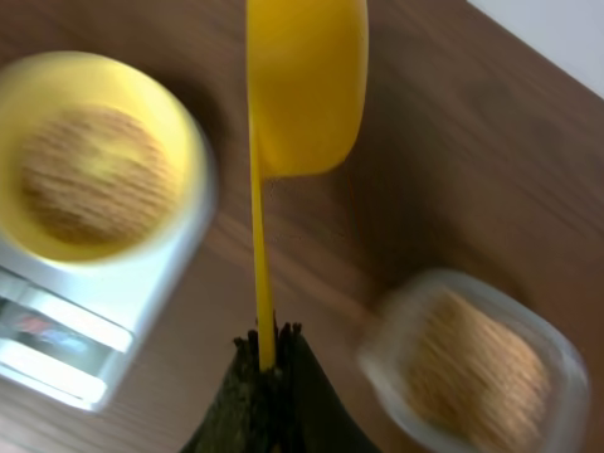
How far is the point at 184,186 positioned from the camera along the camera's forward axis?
233 millimetres

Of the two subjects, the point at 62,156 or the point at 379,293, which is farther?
the point at 379,293

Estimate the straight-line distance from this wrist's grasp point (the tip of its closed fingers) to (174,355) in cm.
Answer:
23.1

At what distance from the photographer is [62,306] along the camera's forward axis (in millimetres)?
256

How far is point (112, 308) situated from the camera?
0.874 feet

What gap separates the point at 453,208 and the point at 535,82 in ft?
0.597

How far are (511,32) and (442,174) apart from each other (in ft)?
0.614

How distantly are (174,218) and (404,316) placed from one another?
0.557ft

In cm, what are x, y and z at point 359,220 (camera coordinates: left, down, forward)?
(-4.9, -0.5, 36.6)

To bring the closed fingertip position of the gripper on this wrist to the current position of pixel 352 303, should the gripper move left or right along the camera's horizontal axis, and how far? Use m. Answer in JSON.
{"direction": "right", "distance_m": 0.053}

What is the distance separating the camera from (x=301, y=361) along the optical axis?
0.077 m

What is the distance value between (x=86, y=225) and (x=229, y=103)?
0.155 meters

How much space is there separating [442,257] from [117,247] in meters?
0.288

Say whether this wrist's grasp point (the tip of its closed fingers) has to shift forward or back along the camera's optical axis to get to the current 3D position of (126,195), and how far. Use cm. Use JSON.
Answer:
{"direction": "forward", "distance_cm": 16.1}

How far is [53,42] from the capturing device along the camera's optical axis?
288mm

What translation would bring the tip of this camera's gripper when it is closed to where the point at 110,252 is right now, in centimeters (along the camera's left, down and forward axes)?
(9.9, -2.0, 12.8)

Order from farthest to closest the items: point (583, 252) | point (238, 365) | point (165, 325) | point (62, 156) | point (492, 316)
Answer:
1. point (583, 252)
2. point (492, 316)
3. point (165, 325)
4. point (62, 156)
5. point (238, 365)

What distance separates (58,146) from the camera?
0.799ft

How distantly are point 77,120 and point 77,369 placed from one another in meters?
0.165

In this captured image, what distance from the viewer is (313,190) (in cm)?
35.3

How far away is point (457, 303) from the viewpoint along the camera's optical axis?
0.325 metres

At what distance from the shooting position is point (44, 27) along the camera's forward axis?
28.7cm

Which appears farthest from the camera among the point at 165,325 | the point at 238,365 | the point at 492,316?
the point at 492,316

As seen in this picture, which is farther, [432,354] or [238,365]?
[432,354]

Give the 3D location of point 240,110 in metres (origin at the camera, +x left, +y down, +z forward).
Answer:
(0.051, -0.097, 0.337)

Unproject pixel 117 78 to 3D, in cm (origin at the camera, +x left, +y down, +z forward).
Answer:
(10.8, -8.7, 22.8)

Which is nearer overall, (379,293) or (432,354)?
(432,354)
